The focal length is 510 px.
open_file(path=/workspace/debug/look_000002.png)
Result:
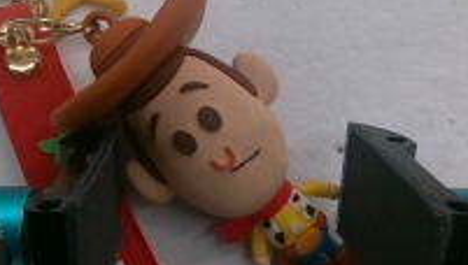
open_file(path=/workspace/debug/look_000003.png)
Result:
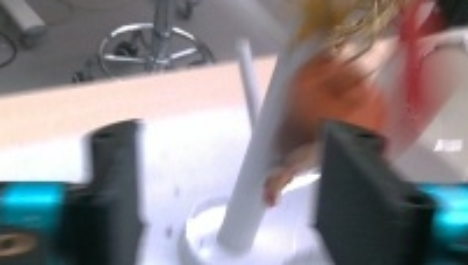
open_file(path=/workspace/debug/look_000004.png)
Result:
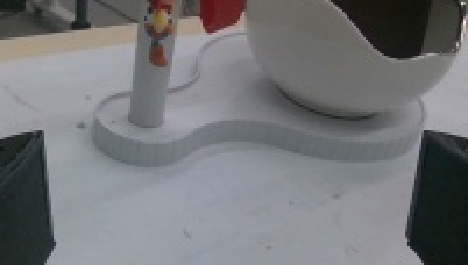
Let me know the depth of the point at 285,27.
Estimated at 29.7 cm.
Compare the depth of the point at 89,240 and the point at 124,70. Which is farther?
Probably the point at 124,70.
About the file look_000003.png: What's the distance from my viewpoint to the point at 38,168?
I'd say 29.9 cm.
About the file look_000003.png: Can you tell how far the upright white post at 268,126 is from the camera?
Approximately 21.0 cm.
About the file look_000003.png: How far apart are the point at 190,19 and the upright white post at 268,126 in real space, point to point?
I'd say 158.9 cm.
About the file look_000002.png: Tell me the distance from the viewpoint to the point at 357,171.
It's about 9.3 cm away.
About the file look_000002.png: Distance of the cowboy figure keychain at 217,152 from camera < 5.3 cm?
No
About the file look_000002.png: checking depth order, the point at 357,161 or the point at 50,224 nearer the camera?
The closer one is the point at 50,224.
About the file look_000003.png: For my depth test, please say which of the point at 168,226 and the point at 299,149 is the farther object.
Probably the point at 168,226.
